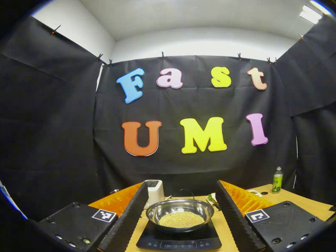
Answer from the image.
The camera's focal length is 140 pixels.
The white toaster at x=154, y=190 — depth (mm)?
659 millimetres from the camera.

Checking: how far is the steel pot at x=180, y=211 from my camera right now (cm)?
It's 51.0 centimetres away.

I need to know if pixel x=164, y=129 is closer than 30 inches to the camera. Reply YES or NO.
NO

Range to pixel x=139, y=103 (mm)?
The depth is 1178 millimetres.

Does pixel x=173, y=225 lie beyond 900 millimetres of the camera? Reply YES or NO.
NO

